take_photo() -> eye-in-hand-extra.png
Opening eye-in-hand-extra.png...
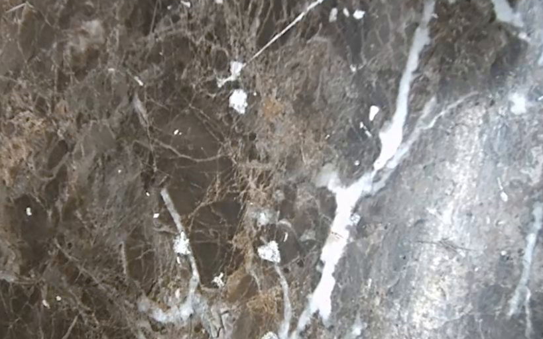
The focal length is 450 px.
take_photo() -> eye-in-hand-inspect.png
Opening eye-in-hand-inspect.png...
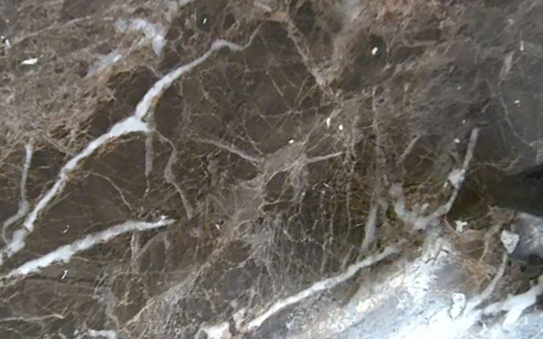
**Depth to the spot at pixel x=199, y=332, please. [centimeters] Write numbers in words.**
Twenty-one centimetres

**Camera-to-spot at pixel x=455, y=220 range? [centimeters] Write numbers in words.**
Twenty-three centimetres

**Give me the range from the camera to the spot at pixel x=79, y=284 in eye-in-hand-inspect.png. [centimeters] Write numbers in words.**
Twenty centimetres

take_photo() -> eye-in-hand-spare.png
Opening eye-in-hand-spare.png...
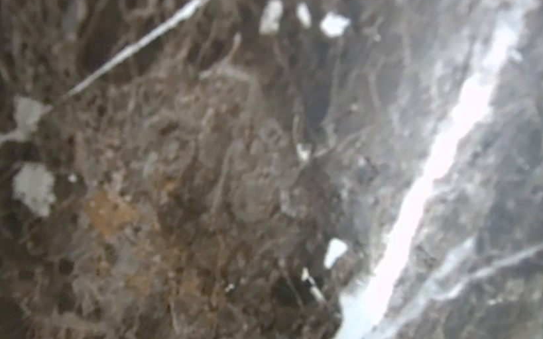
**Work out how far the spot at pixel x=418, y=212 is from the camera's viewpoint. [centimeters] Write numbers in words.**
Nine centimetres

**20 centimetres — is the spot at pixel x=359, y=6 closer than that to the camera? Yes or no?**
Yes

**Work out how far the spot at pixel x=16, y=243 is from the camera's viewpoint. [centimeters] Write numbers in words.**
Eight centimetres

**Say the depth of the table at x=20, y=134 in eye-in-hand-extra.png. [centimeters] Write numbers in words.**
Nineteen centimetres

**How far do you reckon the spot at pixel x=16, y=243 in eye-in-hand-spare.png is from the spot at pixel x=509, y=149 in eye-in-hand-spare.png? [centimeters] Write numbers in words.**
Nine centimetres

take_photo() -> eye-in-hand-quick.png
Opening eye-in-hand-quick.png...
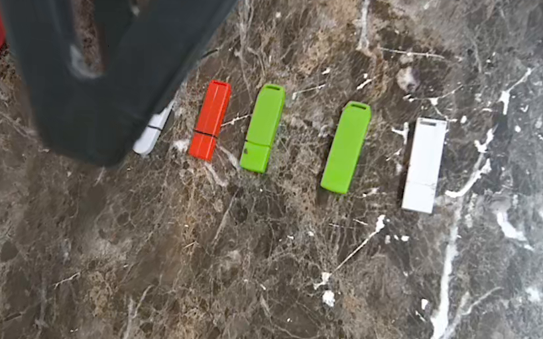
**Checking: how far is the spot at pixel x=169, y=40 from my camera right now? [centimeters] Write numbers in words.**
Seven centimetres

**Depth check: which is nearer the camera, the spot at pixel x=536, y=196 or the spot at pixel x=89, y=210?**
The spot at pixel x=536, y=196

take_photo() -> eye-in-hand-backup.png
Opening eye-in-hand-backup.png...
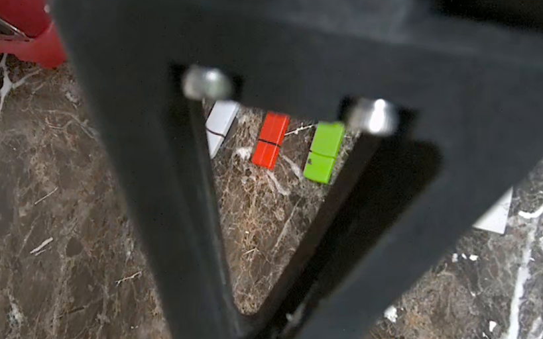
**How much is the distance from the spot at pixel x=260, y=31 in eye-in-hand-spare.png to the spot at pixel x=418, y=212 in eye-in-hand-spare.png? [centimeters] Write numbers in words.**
Four centimetres

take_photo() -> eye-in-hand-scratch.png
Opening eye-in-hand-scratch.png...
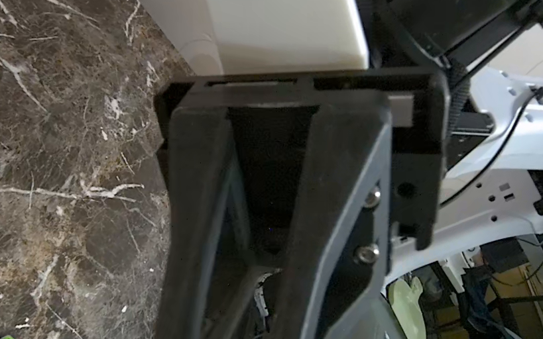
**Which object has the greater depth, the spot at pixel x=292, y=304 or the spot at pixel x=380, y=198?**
The spot at pixel x=380, y=198

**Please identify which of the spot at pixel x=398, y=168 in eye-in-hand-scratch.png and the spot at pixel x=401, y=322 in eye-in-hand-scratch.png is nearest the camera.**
The spot at pixel x=398, y=168 in eye-in-hand-scratch.png

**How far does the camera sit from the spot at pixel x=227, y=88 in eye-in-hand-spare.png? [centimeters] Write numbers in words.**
Eight centimetres

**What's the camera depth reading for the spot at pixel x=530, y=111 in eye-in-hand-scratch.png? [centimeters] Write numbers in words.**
Thirty-two centimetres

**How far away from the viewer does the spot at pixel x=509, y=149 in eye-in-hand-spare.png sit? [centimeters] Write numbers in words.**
Eight centimetres

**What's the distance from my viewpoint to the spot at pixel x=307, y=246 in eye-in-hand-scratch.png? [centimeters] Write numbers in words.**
Eleven centimetres

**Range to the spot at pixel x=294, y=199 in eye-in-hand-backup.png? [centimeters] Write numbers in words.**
Thirty-three centimetres

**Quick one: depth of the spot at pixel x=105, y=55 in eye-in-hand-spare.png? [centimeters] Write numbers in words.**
Eight centimetres

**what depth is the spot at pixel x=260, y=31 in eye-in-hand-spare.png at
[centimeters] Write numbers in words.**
Eight centimetres

